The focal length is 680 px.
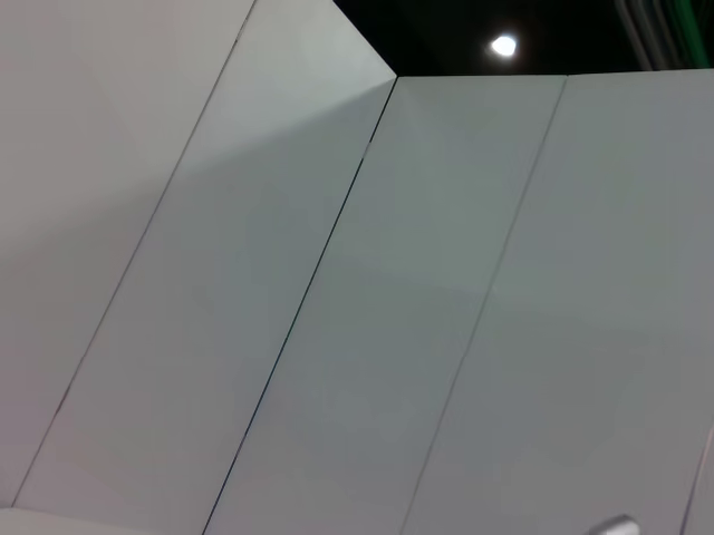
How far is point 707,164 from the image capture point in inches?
39.60

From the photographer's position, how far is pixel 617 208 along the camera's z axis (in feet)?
3.479

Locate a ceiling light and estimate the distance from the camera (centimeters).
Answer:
(504, 47), 291.6 centimeters

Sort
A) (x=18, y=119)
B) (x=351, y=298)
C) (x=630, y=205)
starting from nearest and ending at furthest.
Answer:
(x=18, y=119), (x=630, y=205), (x=351, y=298)

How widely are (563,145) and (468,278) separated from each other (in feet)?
0.903

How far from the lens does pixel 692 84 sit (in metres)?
1.063

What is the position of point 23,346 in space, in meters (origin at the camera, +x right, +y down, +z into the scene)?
(-0.463, 0.105, 0.976)

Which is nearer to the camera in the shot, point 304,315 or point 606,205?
point 606,205

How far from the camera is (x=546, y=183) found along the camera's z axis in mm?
1148

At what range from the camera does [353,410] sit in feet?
3.918

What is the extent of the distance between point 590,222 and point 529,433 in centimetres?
34.4

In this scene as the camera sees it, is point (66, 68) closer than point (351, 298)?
Yes

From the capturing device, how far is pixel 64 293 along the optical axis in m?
0.998

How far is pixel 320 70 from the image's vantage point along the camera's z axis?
4.090 ft

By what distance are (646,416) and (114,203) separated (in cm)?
81.4

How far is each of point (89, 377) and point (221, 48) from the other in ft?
1.828

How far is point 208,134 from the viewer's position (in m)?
1.110

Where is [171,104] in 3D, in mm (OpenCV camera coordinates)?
(-274, -259, 1050)
